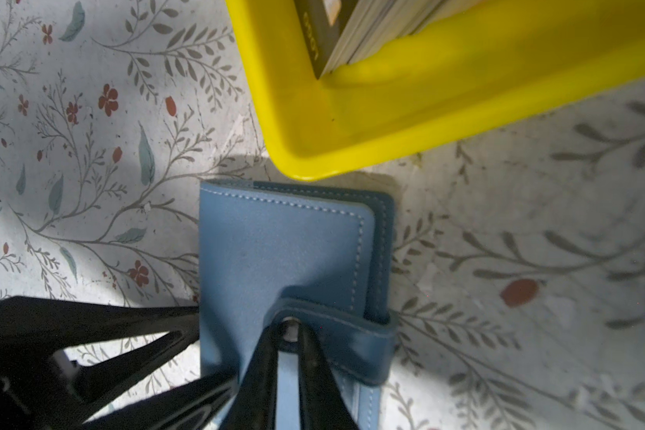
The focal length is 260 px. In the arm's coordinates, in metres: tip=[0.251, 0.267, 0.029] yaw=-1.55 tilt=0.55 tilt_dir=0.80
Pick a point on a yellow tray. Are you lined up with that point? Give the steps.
Yellow tray: at (577, 33)
Going straight down, the gripper lands at: (292, 342)
Gap right in the picture ≈ 0.078 m
Gap up in the picture ≈ 0.093 m
Picture right, in the arm's axes = (cos(yaw), sin(yaw)) = (cos(-1.55), sin(-1.55)) = (0.021, -1.000)
Picture up, in the arm's axes = (-sin(yaw), cos(yaw)) = (1.000, 0.021)
Move = gap right × picture right + gap up × picture up = 0.078 × (0.021, -1.000) + 0.093 × (1.000, 0.021) = (0.095, -0.076) m
New position = tip + move = (0.251, 0.267) + (0.095, -0.076) = (0.346, 0.191) m
Length of the move = √(0.095² + (-0.076)²) = 0.122 m
Lined up (within 0.02 m)? 0.122 ≥ 0.02, so no
